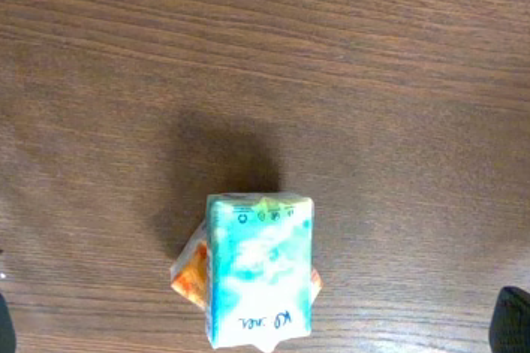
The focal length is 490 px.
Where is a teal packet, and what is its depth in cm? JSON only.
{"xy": [259, 222], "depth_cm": 23.8}
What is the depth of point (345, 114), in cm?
27.5
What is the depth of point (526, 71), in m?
0.274
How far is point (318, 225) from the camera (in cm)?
29.0
